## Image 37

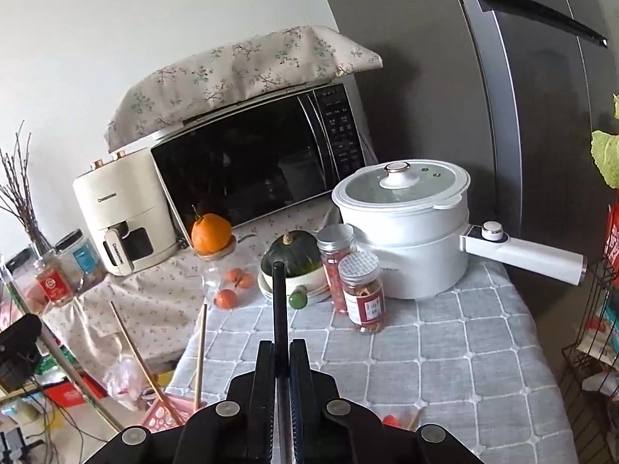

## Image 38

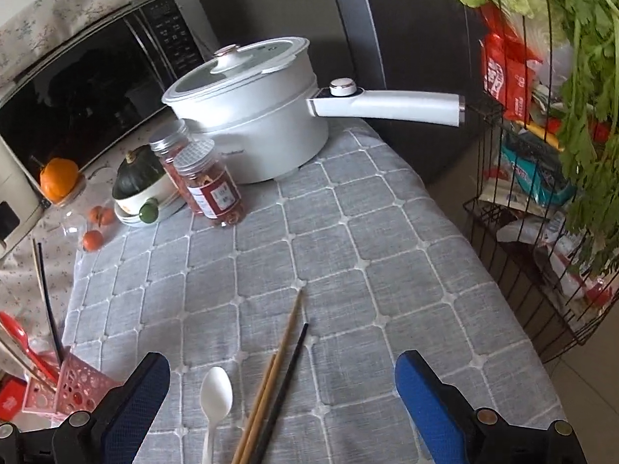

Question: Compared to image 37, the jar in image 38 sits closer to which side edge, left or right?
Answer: left

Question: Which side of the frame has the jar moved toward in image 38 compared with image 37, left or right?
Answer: left

